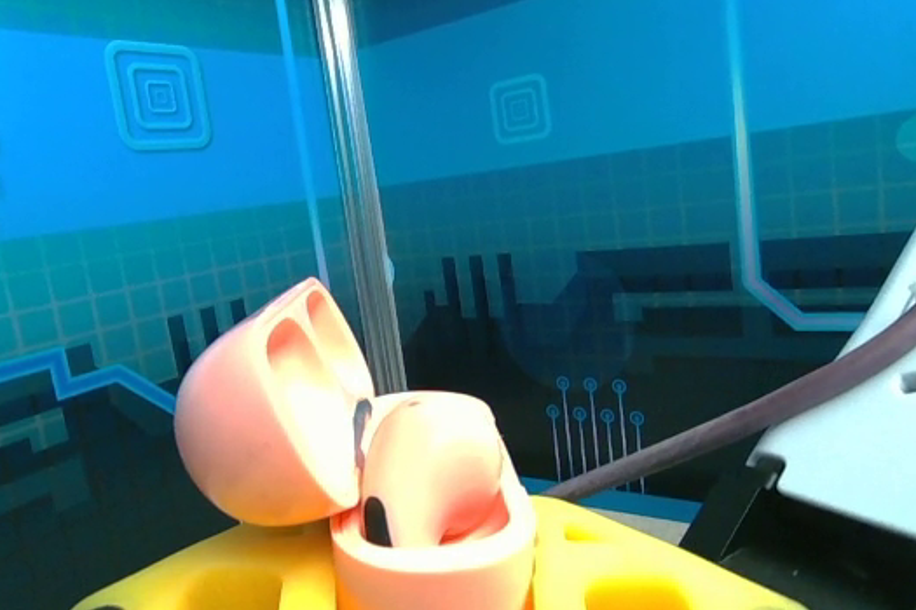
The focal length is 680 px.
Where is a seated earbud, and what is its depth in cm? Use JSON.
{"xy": [433, 455], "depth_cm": 6.8}
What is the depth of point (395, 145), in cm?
93.5
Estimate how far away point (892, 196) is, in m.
0.63
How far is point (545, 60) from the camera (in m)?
0.79
